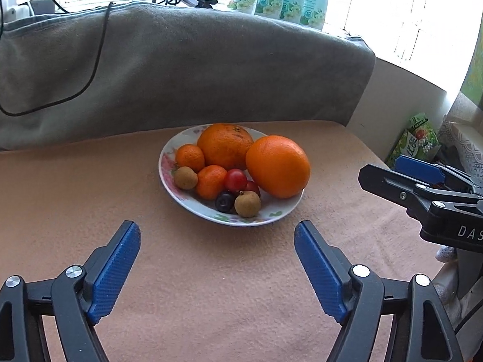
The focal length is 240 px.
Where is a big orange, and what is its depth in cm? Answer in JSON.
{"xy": [278, 164], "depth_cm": 23.9}
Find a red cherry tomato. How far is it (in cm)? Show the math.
Position in the image: (235, 181)
Edges: (232, 191), (240, 169)
Size in the image = √((240 - 232)² + (191 - 169)²) = 23 px
Real size ≈ 2.5 cm
Depth = focal length · real size / size in the image = 240 · 2.5 / 23 = 26.1 cm
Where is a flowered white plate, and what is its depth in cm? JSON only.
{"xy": [274, 209], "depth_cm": 25.1}
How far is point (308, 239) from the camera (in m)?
0.098
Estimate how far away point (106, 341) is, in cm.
13.6
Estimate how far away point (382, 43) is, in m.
1.279
